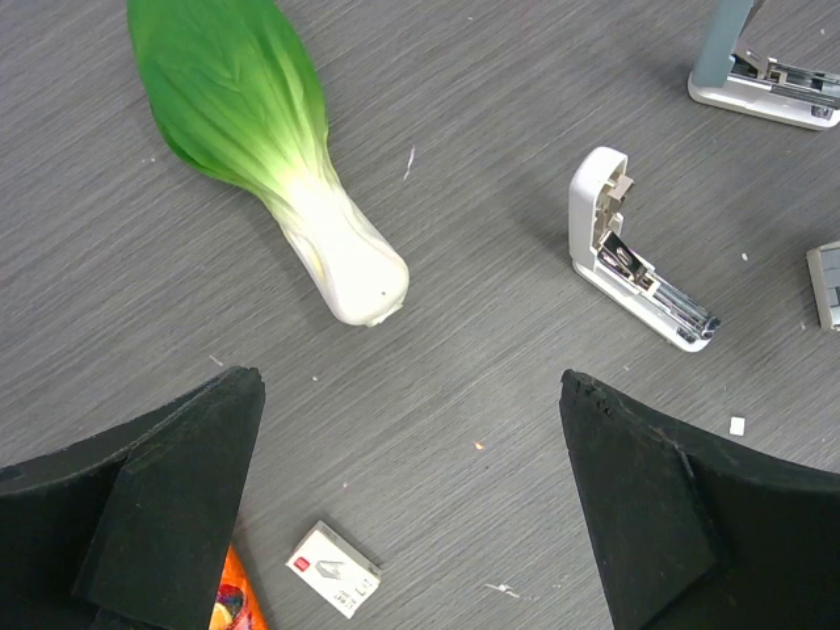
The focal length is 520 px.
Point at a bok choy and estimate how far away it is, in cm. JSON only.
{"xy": [229, 78], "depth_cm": 28.7}
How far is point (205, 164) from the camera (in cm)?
30.9
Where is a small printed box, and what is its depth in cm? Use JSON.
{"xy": [324, 561], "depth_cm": 31.9}
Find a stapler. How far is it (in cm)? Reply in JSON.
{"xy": [605, 261], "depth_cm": 31.8}
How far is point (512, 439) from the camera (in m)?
0.343
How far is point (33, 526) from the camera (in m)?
0.061
